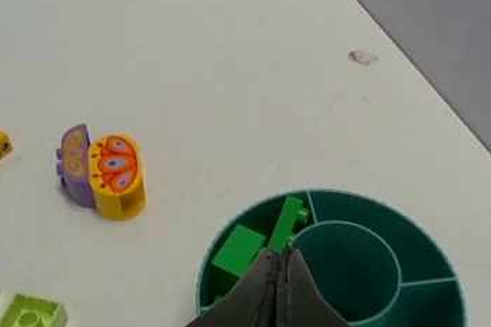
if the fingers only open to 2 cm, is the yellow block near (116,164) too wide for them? Yes
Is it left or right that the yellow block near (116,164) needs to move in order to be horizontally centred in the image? Right
